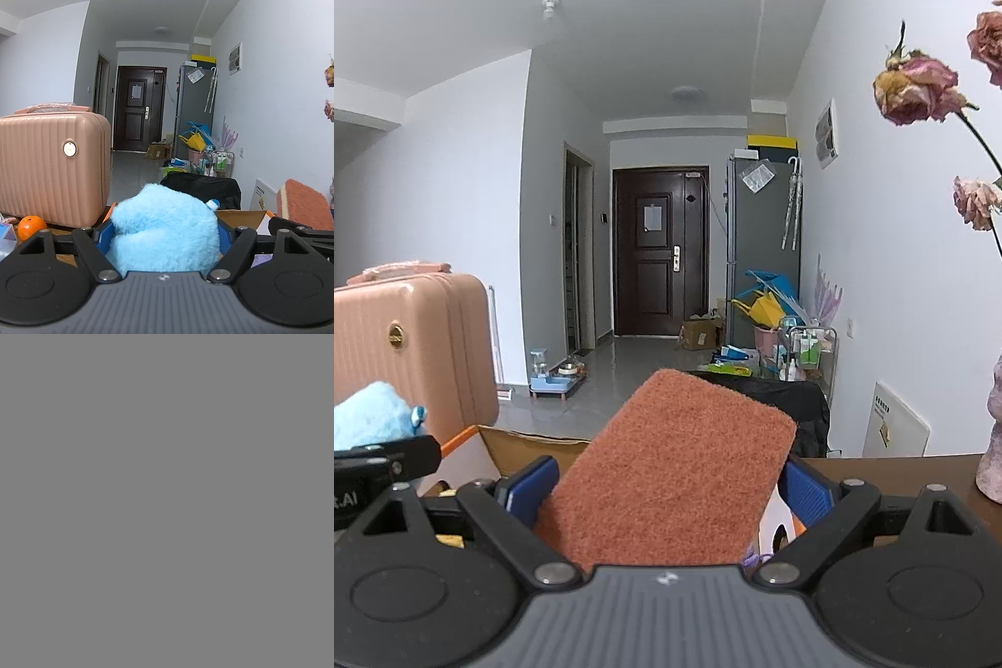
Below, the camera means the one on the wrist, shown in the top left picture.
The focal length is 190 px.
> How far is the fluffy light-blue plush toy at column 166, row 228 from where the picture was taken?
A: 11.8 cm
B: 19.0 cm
A: 11.8 cm
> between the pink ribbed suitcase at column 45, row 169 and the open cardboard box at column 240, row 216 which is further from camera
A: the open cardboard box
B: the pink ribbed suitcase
A: the open cardboard box
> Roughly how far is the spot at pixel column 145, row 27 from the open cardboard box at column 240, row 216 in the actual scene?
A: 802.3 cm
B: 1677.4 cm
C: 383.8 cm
C: 383.8 cm
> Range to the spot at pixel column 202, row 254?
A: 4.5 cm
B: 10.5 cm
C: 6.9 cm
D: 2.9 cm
B: 10.5 cm
